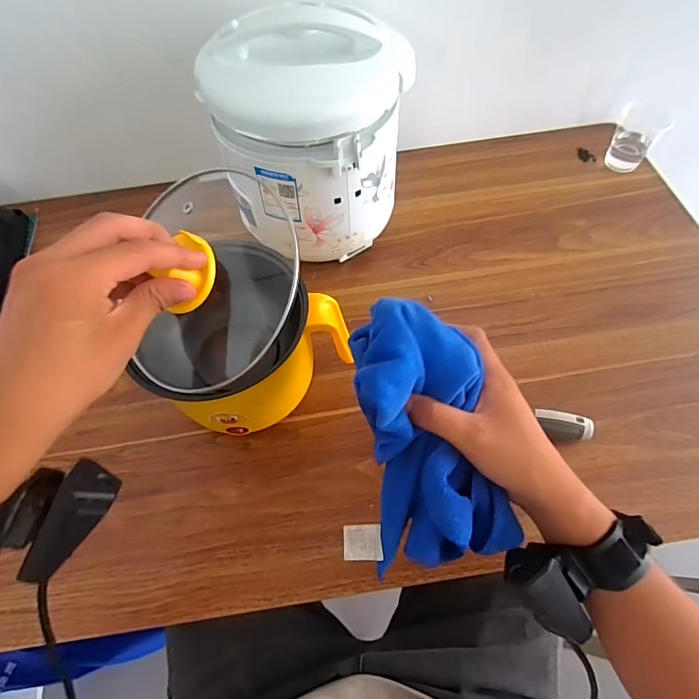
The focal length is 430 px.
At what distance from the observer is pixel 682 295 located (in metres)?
0.54

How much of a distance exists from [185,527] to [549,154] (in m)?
0.74

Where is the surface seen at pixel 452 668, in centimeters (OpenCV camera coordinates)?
(10.8, 33.4, 44.5)

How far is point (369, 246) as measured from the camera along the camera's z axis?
0.59 m

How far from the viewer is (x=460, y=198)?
64.0 cm

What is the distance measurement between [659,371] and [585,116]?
484 millimetres

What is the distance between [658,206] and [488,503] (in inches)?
22.18

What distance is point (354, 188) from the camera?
466mm

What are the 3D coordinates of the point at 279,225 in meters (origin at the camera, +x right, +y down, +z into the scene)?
(-0.083, -0.148, 0.507)

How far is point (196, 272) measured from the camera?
0.28 m

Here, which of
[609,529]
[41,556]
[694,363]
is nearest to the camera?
[41,556]

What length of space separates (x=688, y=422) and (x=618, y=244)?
10.08 inches

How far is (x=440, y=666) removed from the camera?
1.472 feet

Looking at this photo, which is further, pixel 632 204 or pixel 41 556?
pixel 632 204

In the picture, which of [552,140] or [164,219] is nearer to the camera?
[164,219]

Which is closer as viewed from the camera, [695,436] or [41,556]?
[41,556]

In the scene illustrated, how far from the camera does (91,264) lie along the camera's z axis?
21.8 cm

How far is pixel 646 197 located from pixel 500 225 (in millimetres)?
224

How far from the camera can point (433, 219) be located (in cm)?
62.0

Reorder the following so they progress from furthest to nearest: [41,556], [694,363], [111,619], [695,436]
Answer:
[694,363], [695,436], [111,619], [41,556]

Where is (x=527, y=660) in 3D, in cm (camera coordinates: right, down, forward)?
(19.0, 33.1, 45.3)

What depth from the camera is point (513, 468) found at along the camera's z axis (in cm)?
28.1

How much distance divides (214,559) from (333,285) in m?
0.34
